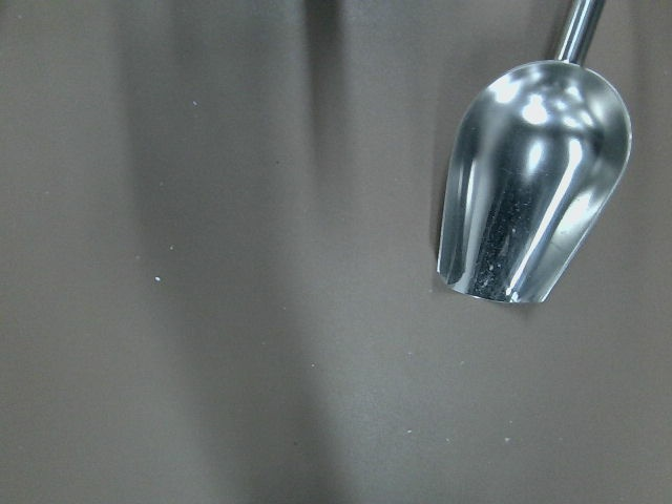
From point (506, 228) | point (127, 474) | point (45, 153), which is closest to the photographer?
point (506, 228)

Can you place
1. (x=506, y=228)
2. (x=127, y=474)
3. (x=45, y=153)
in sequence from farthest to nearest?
(x=127, y=474)
(x=45, y=153)
(x=506, y=228)

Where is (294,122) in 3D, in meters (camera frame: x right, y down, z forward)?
(-0.027, -0.082, 0.311)

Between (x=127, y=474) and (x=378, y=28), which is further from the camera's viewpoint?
(x=127, y=474)

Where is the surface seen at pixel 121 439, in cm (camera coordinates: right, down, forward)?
(-15.1, 13.2, 34.0)

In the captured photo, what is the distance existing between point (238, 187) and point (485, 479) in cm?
26.2

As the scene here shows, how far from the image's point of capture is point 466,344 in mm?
326

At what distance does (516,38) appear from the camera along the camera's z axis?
0.990 feet

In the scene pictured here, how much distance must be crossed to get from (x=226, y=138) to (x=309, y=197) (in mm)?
66

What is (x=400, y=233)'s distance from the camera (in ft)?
1.045

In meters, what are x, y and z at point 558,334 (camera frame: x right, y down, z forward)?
(0.147, 0.056, 0.324)

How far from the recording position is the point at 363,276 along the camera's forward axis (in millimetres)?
322

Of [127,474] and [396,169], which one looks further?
[127,474]

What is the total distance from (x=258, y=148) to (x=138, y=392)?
0.187 metres

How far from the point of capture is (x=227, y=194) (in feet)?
1.043

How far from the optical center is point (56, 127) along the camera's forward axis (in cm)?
31.5

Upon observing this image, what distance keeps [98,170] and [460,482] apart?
0.324 meters

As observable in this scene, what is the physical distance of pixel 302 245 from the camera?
321 mm

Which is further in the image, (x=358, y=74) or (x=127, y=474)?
(x=127, y=474)

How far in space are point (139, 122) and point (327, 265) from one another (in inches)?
6.01

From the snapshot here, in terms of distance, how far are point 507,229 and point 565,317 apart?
8.0 cm

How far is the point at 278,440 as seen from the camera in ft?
1.108

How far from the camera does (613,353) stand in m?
0.325
